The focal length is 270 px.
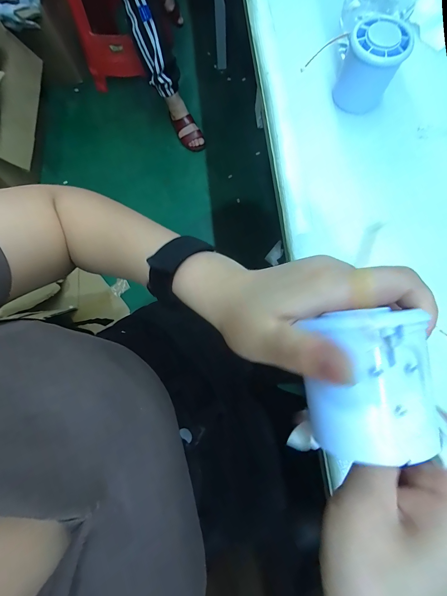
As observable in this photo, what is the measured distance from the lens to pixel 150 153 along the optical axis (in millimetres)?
1223

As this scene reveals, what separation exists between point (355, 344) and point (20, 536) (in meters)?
0.163

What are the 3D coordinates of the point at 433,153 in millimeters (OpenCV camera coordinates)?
(217, -149, 283)

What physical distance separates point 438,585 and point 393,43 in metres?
0.371

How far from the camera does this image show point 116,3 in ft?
3.169

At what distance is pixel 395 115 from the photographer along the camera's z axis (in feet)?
0.958

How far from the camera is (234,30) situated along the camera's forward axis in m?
1.148

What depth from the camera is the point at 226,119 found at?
3.987ft

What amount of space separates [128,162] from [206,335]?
1.165 m

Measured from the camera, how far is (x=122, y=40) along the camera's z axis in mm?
1086

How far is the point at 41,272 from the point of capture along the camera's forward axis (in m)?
0.226

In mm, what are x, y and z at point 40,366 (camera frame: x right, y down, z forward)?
(-97, 37, 146)

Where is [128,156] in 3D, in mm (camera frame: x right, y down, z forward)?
(-426, -637, 1235)

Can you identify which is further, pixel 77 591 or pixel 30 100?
pixel 30 100

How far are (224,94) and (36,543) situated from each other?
1.590 m

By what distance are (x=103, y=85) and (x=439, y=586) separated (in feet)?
5.270

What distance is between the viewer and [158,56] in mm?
934

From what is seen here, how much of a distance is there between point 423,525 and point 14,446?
173 mm

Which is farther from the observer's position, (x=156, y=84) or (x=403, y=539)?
(x=156, y=84)

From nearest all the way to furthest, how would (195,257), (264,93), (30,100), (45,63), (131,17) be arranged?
(195,257), (264,93), (131,17), (30,100), (45,63)

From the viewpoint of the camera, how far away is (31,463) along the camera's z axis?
12.2 centimetres

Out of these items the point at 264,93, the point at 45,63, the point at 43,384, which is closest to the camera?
the point at 43,384

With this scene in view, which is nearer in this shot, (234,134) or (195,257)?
(195,257)
